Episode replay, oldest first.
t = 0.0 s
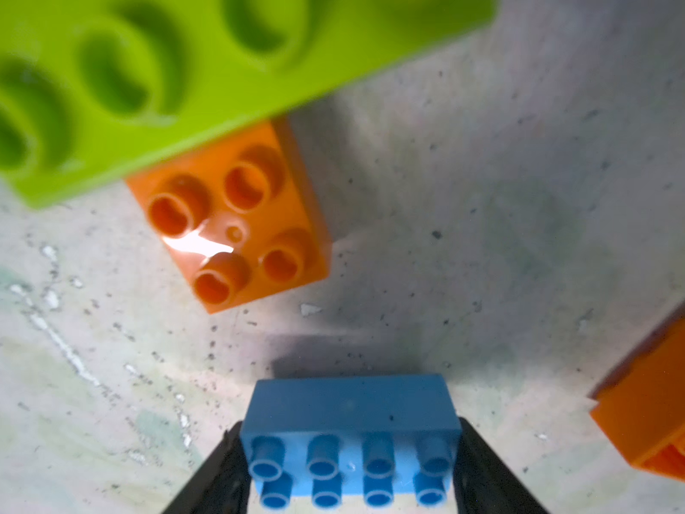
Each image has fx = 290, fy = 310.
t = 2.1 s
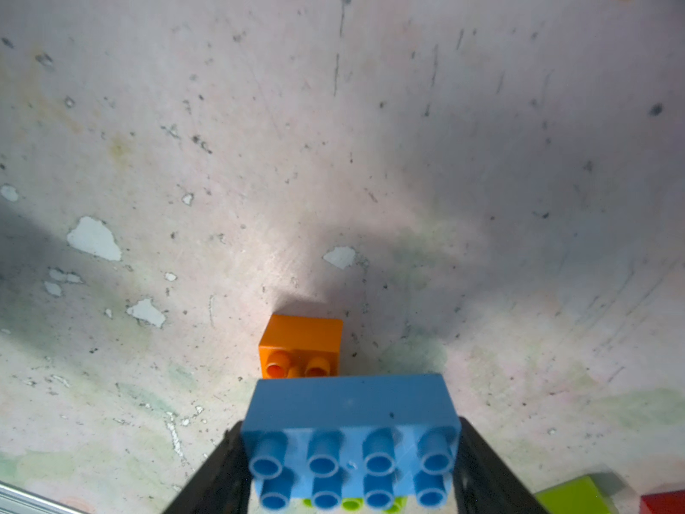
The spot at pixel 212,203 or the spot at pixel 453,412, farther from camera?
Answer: the spot at pixel 212,203
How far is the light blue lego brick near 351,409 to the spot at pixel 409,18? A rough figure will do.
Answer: roughly 4 in
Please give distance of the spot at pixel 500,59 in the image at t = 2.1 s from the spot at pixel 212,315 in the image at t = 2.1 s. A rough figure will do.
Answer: roughly 6 in
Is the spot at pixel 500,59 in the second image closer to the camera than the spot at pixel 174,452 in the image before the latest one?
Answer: yes
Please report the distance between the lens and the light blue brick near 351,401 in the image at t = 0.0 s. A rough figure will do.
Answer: roughly 3 in
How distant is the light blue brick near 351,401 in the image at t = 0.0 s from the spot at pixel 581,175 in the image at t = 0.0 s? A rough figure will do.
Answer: roughly 3 in
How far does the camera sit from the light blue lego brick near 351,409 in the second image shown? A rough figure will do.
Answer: roughly 3 in
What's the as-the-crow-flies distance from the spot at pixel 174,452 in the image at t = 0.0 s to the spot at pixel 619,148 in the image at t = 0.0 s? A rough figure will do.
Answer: roughly 7 in
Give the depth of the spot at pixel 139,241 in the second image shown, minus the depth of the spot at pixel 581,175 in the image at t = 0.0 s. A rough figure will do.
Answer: 2 in
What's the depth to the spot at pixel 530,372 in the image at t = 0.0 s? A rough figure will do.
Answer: roughly 4 in
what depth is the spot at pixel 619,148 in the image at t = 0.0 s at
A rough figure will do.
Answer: roughly 3 in
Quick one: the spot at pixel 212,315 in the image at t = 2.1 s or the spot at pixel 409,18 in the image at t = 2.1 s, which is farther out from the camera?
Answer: the spot at pixel 212,315 in the image at t = 2.1 s
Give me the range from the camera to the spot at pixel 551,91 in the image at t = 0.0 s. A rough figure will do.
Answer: roughly 3 in
